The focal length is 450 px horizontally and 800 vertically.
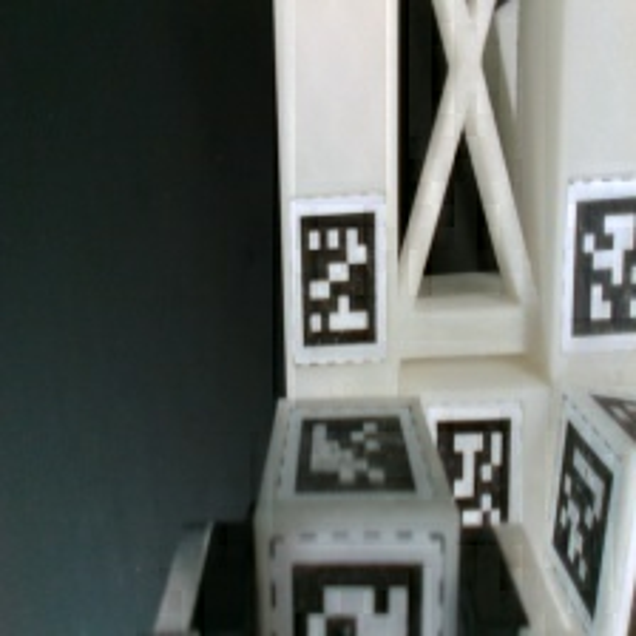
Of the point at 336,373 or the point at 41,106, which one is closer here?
the point at 336,373

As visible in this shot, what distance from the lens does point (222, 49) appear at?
208mm

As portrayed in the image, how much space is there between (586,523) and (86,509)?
0.231m

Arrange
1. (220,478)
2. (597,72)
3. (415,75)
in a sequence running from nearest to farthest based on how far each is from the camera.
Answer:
(597,72) < (415,75) < (220,478)

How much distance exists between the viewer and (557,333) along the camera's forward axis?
0.387 ft

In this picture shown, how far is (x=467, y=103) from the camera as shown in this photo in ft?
0.395

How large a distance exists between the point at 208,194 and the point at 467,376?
139 mm

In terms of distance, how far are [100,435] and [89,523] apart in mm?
29

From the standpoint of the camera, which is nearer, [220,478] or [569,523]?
[569,523]

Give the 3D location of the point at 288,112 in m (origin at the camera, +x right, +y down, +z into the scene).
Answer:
(-0.009, -0.029, 0.113)

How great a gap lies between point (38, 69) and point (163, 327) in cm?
8.8

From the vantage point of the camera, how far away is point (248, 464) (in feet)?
0.762

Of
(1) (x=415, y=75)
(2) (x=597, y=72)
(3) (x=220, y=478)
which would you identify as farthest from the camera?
(3) (x=220, y=478)

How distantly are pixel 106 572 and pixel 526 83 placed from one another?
0.238 metres

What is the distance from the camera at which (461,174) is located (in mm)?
210

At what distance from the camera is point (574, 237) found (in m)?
0.115

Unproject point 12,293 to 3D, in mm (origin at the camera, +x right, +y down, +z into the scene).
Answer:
(-155, -5, 225)

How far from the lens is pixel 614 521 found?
0.094 meters

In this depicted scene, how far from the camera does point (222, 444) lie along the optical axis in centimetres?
23.1

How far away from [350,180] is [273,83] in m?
0.107

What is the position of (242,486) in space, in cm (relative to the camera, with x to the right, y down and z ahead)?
(-4.2, 5.1, 23.4)

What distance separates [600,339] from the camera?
117 millimetres

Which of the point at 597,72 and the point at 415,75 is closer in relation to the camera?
the point at 597,72
